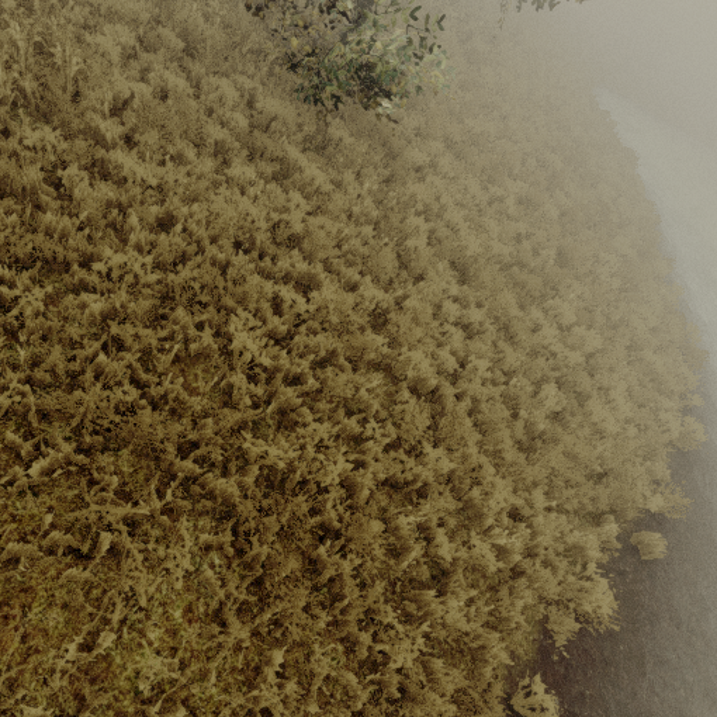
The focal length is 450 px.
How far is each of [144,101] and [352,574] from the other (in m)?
7.06

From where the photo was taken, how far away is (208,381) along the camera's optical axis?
4.90 m

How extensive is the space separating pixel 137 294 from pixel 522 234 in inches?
383

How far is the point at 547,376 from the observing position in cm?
881

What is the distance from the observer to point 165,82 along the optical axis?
7079 mm

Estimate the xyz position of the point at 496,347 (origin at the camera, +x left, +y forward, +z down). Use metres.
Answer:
(-2.41, 8.08, -0.17)

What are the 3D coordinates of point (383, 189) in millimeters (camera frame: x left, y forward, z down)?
(-470, 9227, -3413)

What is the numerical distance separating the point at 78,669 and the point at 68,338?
302cm

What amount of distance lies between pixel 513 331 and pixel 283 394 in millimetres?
5031

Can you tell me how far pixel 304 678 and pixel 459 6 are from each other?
22.3 m

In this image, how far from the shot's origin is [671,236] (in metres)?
21.1

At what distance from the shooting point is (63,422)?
4.12 meters

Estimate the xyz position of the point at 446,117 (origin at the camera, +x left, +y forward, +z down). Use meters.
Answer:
(-2.45, 13.07, -6.81)

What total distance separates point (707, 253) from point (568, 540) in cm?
2352

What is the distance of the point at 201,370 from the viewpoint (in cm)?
518

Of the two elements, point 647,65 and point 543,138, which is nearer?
point 543,138

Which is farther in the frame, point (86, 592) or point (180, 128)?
point (180, 128)

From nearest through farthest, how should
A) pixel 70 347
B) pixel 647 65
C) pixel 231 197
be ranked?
pixel 70 347 < pixel 231 197 < pixel 647 65

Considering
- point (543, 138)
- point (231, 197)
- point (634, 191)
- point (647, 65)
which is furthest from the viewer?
point (647, 65)

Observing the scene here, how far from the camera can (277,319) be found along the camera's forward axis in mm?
5715

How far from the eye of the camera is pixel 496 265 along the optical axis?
32.3ft

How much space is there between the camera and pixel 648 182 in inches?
975

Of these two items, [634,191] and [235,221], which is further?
[634,191]
